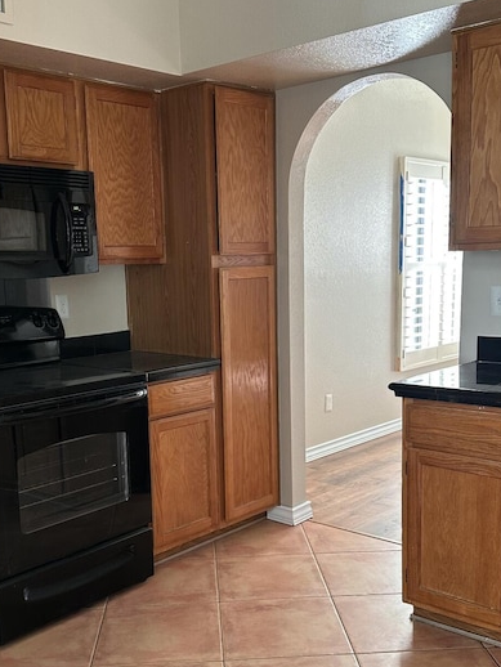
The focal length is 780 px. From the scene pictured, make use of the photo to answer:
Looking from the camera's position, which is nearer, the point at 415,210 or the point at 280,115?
the point at 280,115

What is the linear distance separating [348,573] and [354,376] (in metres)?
2.34

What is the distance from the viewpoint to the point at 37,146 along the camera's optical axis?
3.16 meters

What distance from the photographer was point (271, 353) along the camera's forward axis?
389cm

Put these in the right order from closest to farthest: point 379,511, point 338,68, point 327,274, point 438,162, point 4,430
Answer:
point 4,430 → point 338,68 → point 379,511 → point 327,274 → point 438,162

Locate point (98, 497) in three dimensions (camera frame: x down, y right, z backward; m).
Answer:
(0.66, -0.61, -3.08)

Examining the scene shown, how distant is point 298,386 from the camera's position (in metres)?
3.95

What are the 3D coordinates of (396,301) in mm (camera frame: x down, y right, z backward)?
(-231, 1091, -5892)

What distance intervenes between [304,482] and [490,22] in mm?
2295

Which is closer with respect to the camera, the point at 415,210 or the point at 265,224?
the point at 265,224

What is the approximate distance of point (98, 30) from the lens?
3057 millimetres

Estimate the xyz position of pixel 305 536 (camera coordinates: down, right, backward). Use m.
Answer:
(1.00, 0.27, -3.78)

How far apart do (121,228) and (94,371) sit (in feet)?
2.28

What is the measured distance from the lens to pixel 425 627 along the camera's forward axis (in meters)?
2.82

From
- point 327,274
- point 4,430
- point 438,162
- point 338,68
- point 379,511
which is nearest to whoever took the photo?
point 4,430

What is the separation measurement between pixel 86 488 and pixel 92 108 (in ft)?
5.28

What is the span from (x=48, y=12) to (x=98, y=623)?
2.28 metres

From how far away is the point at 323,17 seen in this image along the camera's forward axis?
2877 millimetres

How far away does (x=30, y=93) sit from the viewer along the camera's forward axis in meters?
3.13

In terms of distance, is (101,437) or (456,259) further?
(456,259)

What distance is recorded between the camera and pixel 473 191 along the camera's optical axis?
2812mm

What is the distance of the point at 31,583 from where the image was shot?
2801 millimetres

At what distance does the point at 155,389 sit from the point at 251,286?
770 mm
